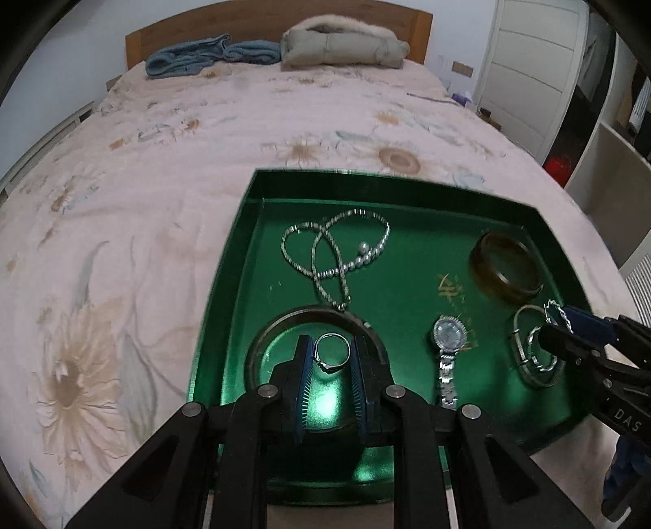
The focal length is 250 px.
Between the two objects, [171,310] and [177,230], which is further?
[177,230]

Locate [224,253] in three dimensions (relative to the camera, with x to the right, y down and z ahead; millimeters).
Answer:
(-62, -14, 136)

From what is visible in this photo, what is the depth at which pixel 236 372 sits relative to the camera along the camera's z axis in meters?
0.124

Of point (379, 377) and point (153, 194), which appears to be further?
point (153, 194)

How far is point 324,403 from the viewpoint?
119 millimetres

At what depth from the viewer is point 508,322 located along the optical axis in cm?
15.7

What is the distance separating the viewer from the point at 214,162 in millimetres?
248

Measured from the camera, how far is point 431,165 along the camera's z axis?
281mm

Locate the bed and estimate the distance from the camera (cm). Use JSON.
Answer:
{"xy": [122, 212], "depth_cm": 19.2}

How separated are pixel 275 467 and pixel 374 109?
0.569m

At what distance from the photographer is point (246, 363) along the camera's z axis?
122 millimetres

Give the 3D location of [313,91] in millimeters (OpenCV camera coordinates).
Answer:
(-46, -476, 512)

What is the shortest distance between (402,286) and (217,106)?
0.550 metres

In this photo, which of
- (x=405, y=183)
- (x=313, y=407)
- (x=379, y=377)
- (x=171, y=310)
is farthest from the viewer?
(x=405, y=183)

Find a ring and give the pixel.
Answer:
(333, 353)

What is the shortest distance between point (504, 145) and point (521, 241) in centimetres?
45.0

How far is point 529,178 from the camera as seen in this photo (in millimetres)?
347

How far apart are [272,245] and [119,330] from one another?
0.429 ft

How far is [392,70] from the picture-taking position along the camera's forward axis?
0.767 meters
